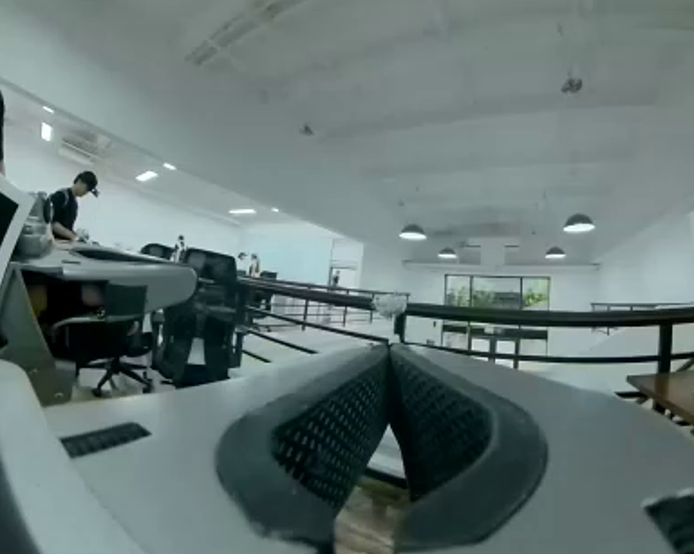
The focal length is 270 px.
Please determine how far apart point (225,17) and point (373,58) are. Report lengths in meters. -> 1.68 meters
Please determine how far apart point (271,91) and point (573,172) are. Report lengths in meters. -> 5.12 meters
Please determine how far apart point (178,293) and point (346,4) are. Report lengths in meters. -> 2.97 meters
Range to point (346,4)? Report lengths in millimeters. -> 1771 millimeters
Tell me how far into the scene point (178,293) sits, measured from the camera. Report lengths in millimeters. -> 195 millimeters
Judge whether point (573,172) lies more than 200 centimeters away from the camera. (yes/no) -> Yes
